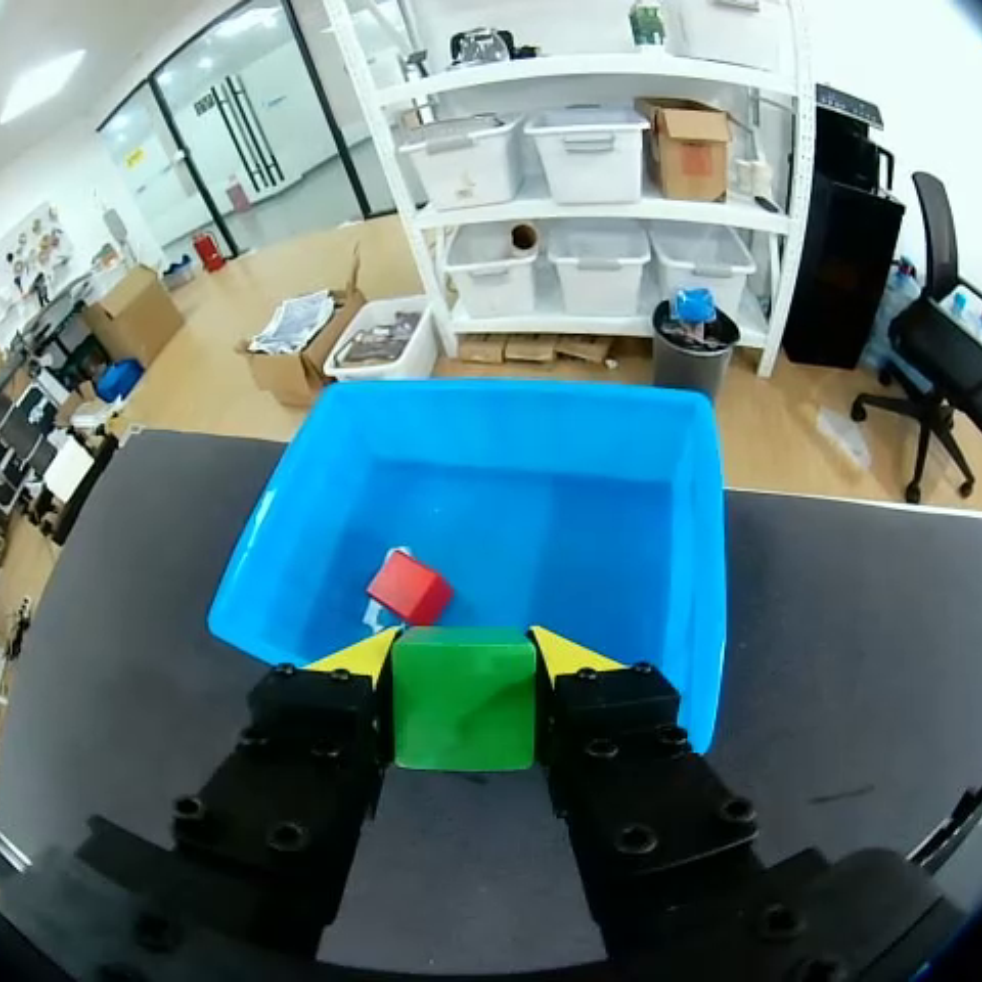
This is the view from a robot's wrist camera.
Check whether the red cube at (408, 590) measures more than 9.4 cm from side to side. (yes/no) Answer: No.
Is the green cube at (463, 698) nearer to the camera than the red cube at (408, 590), or the other way round? Answer: green cube
